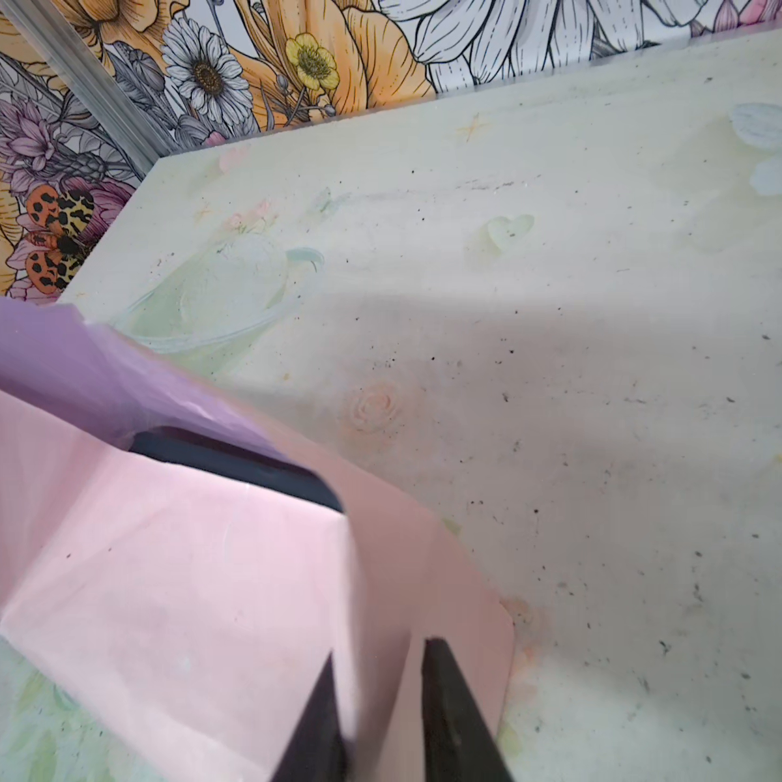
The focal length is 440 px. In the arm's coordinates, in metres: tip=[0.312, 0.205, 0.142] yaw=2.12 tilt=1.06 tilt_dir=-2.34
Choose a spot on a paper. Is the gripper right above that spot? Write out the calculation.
Paper: pixel (152, 575)
Spot straight below the gripper: (382, 664)
Error right in the image ≈ -0.076 m
Error up in the image ≈ 0.024 m
Image right, in the arm's axes = (cos(yaw), sin(yaw)) = (cos(2.12), sin(2.12)) = (-0.522, 0.853)
Image up, in the arm's axes = (-sin(yaw), cos(yaw)) = (-0.853, -0.522)
Move = error right × image right + error up × image up = -0.076 × (-0.522, 0.853) + 0.024 × (-0.853, -0.522) = (0.019, -0.077) m
Target = tip + move = (0.312, 0.205) + (0.019, -0.077) = (0.331, 0.128) m
Distance to move = √(0.019² + (-0.077)²) = 0.079 m
Lined up (within 0.02 m)? 0.079 ≥ 0.02, so no
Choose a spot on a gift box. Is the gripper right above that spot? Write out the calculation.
Gift box: pixel (234, 466)
Spot straight below the gripper: (382, 664)
Error right in the image ≈ -0.051 m
Error up in the image ≈ 0.052 m
Image right, in the arm's axes = (cos(yaw), sin(yaw)) = (cos(2.12), sin(2.12)) = (-0.522, 0.853)
Image up, in the arm's axes = (-sin(yaw), cos(yaw)) = (-0.853, -0.522)
Move = error right × image right + error up × image up = -0.051 × (-0.522, 0.853) + 0.052 × (-0.853, -0.522) = (-0.018, -0.071) m
Target = tip + move = (0.312, 0.205) + (-0.018, -0.071) = (0.294, 0.134) m
Distance to move = √((-0.018)² + (-0.071)²) = 0.073 m
Lined up (within 0.02 m)? 0.073 ≥ 0.02, so no
